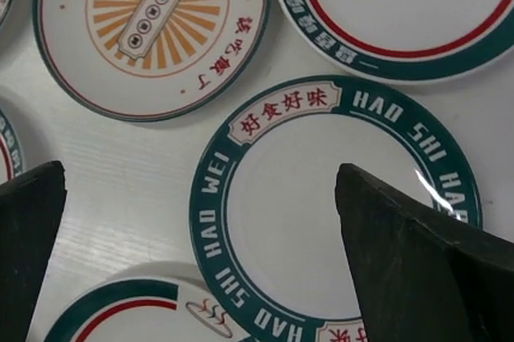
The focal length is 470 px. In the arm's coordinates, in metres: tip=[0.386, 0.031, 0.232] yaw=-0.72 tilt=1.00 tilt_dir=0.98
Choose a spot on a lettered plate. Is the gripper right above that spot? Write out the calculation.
Lettered plate: pixel (268, 244)
Going straight down, the gripper lands at: (271, 169)
Gap right in the image ≈ -0.003 m
Gap up in the image ≈ -0.054 m
Image right, in the arm's axes = (cos(yaw), sin(yaw)) = (cos(-0.72), sin(-0.72)) = (0.752, -0.659)
Image up, in the arm's axes = (-sin(yaw), cos(yaw)) = (0.659, 0.752)
Move = gap right × image right + gap up × image up = -0.003 × (0.752, -0.659) + (-0.054) × (0.659, 0.752) = (-0.038, -0.039) m
Goal = tip + move = (0.386, 0.031) + (-0.038, -0.039) = (0.348, -0.008) m
Length of the move = √((-0.038)² + (-0.039)²) = 0.054 m
Lined up (within 0.02 m)? 0.054 ≥ 0.02, so no
